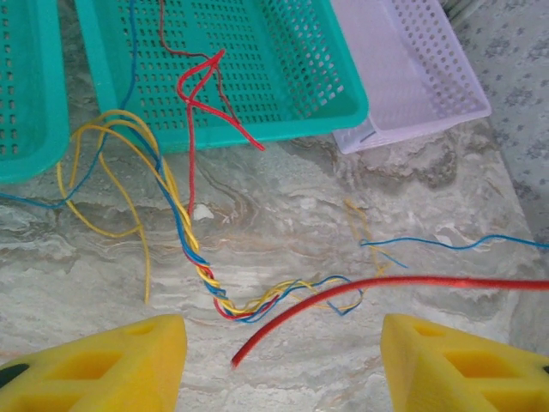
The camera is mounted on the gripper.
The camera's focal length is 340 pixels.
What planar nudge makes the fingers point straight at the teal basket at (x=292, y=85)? right 0.012m and up 0.026m
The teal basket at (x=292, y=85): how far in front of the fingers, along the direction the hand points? roughly 0.388m
